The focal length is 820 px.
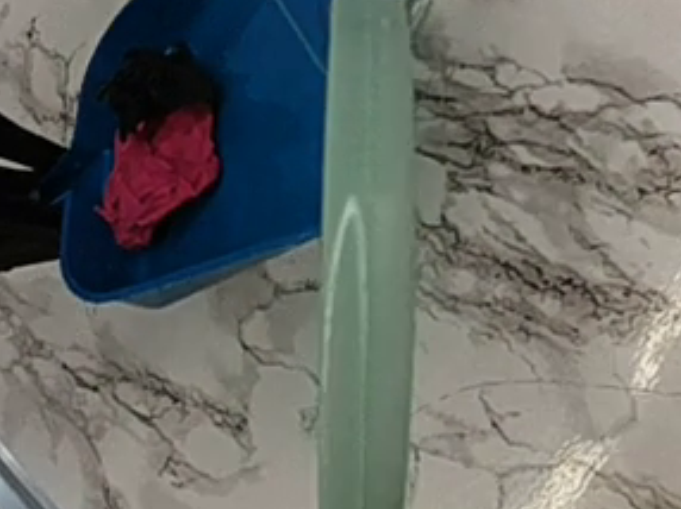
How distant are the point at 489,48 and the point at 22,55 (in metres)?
0.311

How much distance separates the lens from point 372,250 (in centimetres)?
8.4

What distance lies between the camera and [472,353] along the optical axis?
0.364m

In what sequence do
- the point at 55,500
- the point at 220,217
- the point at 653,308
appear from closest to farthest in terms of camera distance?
the point at 220,217 < the point at 653,308 < the point at 55,500

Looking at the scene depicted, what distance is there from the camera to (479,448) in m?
0.357

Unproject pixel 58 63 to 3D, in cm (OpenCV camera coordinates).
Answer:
(-17.9, -11.9, 48.9)

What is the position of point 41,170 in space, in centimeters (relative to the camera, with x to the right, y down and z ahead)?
(-10.0, -2.7, 26.2)

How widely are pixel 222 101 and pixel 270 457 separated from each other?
216mm

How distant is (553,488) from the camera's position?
1.120 ft

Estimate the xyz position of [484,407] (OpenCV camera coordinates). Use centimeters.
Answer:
(6.4, 6.9, 35.8)

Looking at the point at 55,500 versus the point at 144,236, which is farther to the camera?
the point at 55,500

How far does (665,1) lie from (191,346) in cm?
29.0

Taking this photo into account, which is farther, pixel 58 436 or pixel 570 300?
pixel 58 436

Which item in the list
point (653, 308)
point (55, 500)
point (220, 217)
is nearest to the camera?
point (220, 217)

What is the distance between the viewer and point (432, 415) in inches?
14.46

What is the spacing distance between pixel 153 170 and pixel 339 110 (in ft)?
0.487

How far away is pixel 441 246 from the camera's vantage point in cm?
37.6

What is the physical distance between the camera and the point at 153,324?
433mm

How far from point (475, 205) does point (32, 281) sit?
0.885ft

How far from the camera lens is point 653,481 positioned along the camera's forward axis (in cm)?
32.5

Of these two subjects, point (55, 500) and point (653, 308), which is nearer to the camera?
point (653, 308)

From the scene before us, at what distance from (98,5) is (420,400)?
311 mm

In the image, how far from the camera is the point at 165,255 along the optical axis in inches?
8.98
